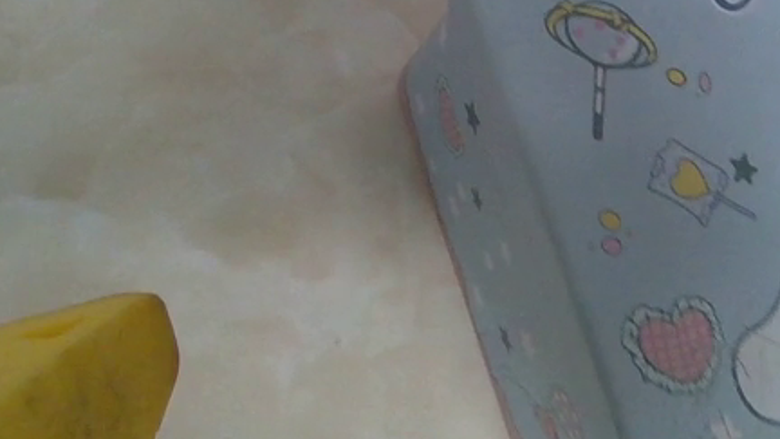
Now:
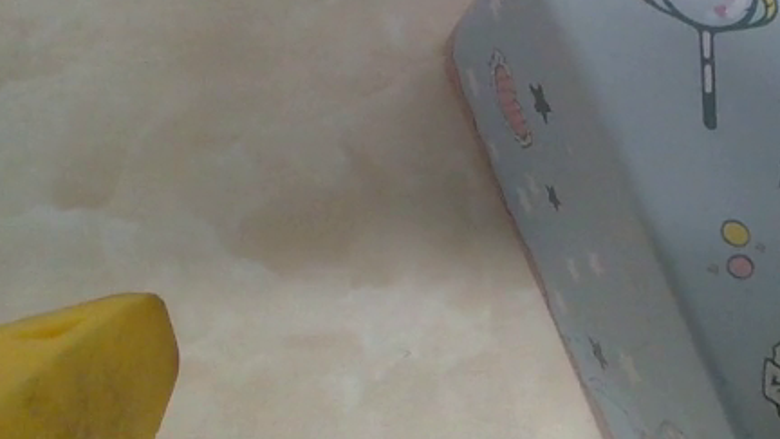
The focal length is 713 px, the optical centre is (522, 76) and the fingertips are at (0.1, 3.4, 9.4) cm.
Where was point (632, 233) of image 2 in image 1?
[529, 219]
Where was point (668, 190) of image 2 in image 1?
[559, 185]
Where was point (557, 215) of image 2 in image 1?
[478, 215]
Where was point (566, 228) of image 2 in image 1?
[484, 225]
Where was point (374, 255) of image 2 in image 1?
[314, 253]
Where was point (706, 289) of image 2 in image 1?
[585, 261]
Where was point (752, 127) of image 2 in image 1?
[630, 142]
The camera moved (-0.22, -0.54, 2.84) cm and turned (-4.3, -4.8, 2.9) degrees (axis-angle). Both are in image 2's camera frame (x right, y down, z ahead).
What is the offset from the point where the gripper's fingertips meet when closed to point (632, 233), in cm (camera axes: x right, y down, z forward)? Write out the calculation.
Match in image 1: (529, 219)
Lens distortion: small
With the camera's turn undone = (529, 219) rotated by (4.3, 4.8, -2.9) degrees = (594, 163)
Disparity in y = 163 - 233 = -70 px
Pixels from centre = 163 - 76 = 87 px
Depth = (focal length * move down - pixels from centre * move ahead) / disparity = (713 * (-0.54) - 87 * 2.84) / (-70) = (-385.02 - 247.08) / (-70) = -632.1 / (-70) = 9.0 cm
Right of the camera = (x - centre x) * depth / focal length = (632 - 522) * 9.0 / 713 = 1.4 cm
Down from the camera = (y - centre y) * depth / focal length = (233 - 76) * 9.0 / 713 = 2.0 cm
Offset = (right, down, depth) - fingertips = (1.4, 2.0, 9.0) - (0.1, 3.4, 9.4) = (1.3, -1.4, -0.4) cm
Between the fingers? maybe
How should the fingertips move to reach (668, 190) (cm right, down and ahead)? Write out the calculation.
Match in image 1: (559, 185)
Lens distortion: small
With the camera's turn undone = (559, 185) rotated by (4.3, 4.8, -2.9) degrees = (623, 128)
Disparity in y = 128 - 190 = -62 px
Pixels from centre = 128 - 76 = 52 px
Depth = (focal length * move down - pixels from centre * move ahead) / disparity = (713 * (-0.54) - 52 * 2.84) / (-62) = (-385.02 - 147.68) / (-62) = -532.7 / (-62) = 8.6 cm
Right of the camera = (x - centre x) * depth / focal length = (668 - 522) * 8.6 / 713 = 1.8 cm
Down from the camera = (y - centre y) * depth / focal length = (190 - 76) * 8.6 / 713 = 1.4 cm
Offset = (right, down, depth) - fingertips = (1.8, 1.4, 8.6) - (0.1, 3.4, 9.4) = (1.7, -2.0, -0.8) cm
Between the fingers? no
